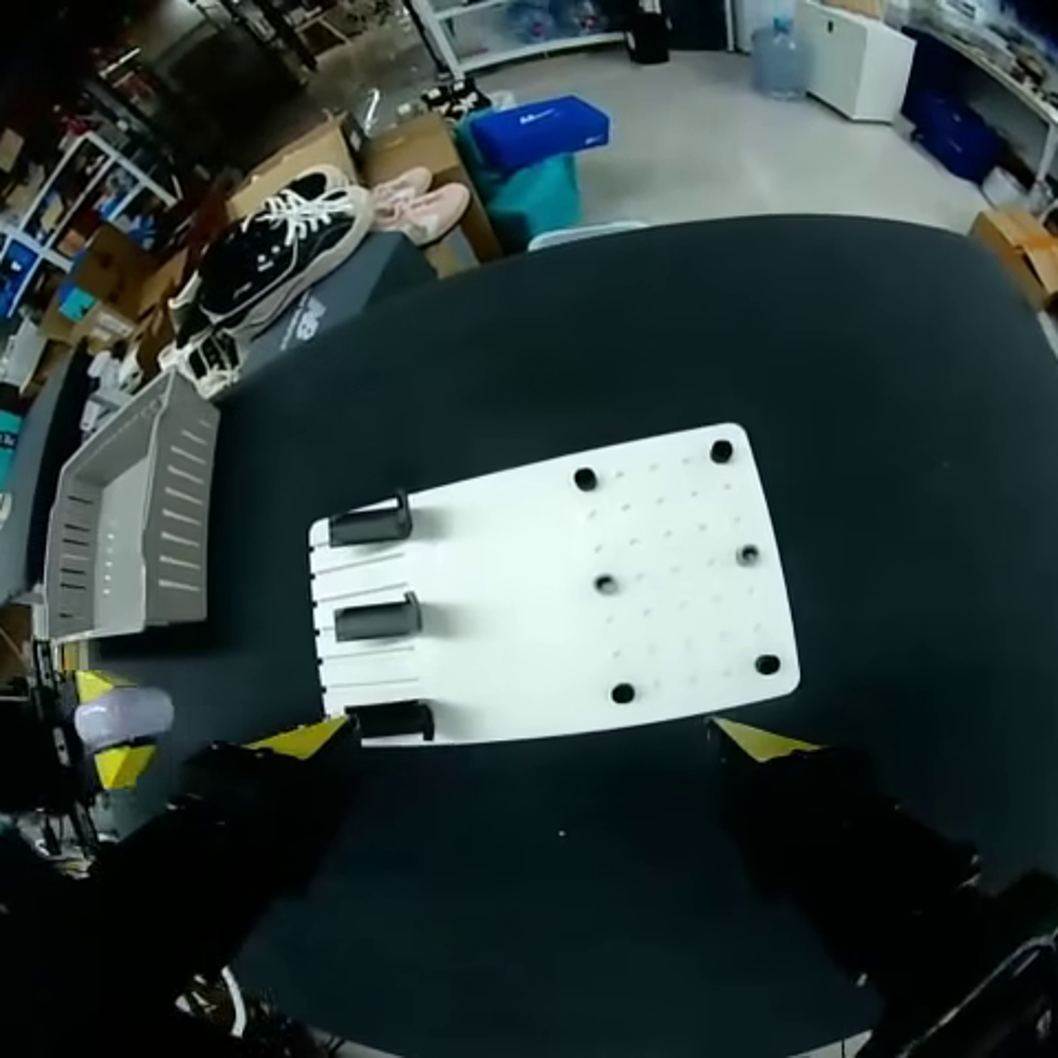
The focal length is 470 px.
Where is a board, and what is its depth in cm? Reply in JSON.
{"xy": [571, 585], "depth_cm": 26.0}
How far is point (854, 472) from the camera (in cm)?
23.3
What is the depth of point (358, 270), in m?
0.538
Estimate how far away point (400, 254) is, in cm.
54.9
